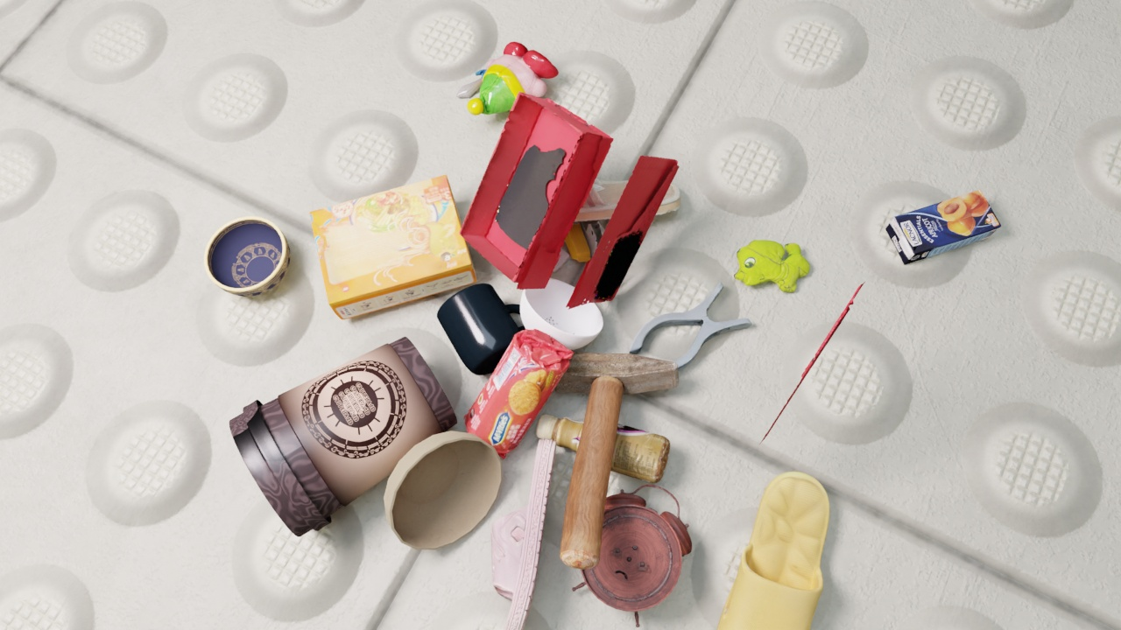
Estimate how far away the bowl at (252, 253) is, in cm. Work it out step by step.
Edge pixels: (205, 257), (290, 257)
Physical size ~ 11.8 cm
Size in pixels = 290 - 205 = 85 px
Focal length ~ 800 px
Depth = focal length * physical size / size in pixels = 800 * 11.8 / 85 = 111.1 cm
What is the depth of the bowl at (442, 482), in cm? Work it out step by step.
Edge pixels: (441, 432), (441, 547)
Physical size ~ 13.9 cm
Size in pixels = 547 - 432 = 115 px
Depth = focal length * physical size / size in pixels = 800 * 13.9 / 115 = 96.7 cm
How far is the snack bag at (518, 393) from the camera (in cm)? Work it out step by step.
Edge pixels: (550, 336), (483, 441)
Physical size ~ 15.5 cm
Size in pixels = sqrt((550 - 483)**2 + (441 - 336)**2) = 125 px
Depth = focal length * physical size / size in pixels = 800 * 15.5 / 125 = 99.2 cm
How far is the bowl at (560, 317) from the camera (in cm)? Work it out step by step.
Edge pixels: (521, 294), (601, 331)
Physical size ~ 11.6 cm
Size in pixels = sqrt((601 - 521)**2 + (331 - 294)**2) = 88 px
Depth = focal length * physical size / size in pixels = 800 * 11.6 / 88 = 105.5 cm
